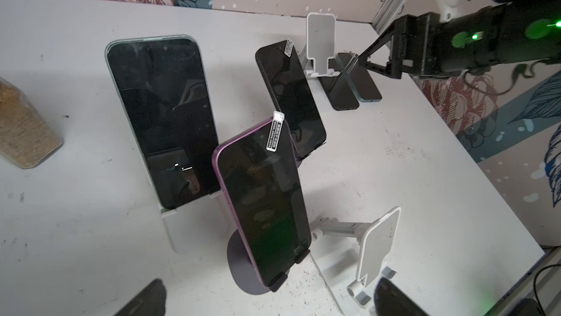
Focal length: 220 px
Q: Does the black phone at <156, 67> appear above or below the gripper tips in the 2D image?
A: Above.
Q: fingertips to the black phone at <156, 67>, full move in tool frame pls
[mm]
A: left by 89, up by 75, forward by 130
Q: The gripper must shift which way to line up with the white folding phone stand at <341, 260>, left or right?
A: right
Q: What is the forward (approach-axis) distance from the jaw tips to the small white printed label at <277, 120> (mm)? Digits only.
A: 110
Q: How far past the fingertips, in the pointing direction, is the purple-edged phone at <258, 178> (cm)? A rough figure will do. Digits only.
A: 9
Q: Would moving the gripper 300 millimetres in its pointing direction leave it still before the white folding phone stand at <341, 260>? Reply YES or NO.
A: NO.
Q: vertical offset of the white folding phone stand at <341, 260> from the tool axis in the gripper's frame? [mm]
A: down by 167
